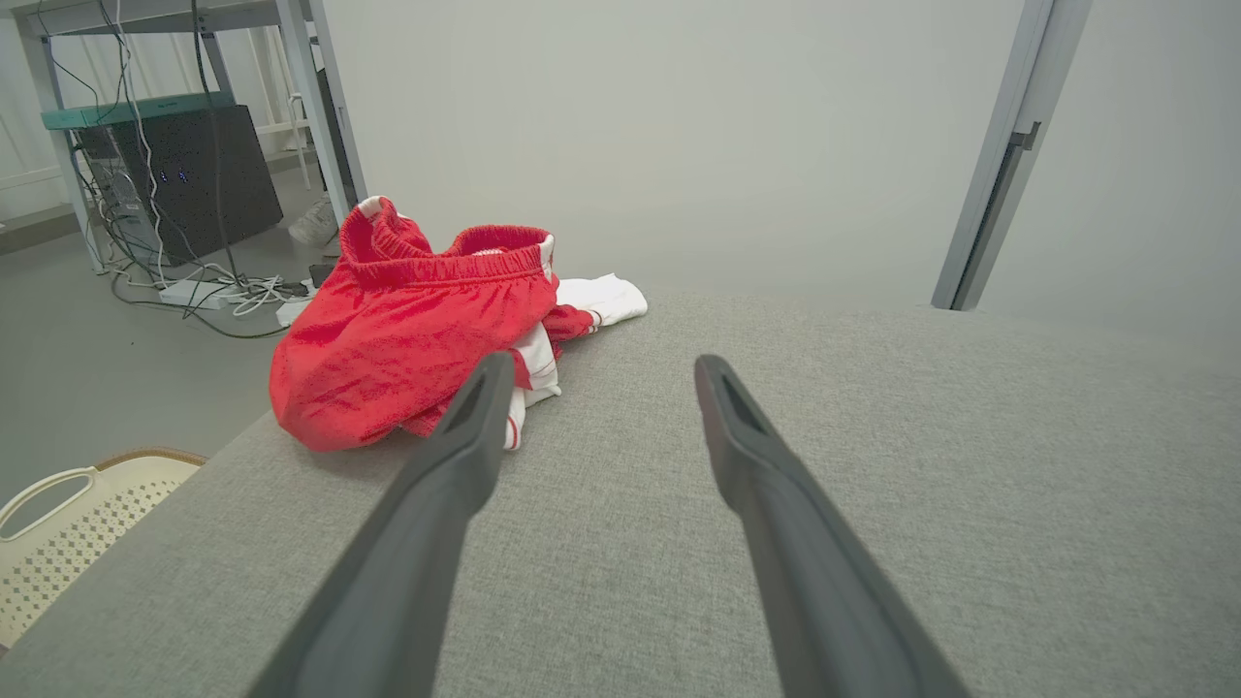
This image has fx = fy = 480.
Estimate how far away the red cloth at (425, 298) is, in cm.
28.6
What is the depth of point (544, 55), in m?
0.689
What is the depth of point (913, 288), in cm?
70.3
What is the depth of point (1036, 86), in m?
0.555
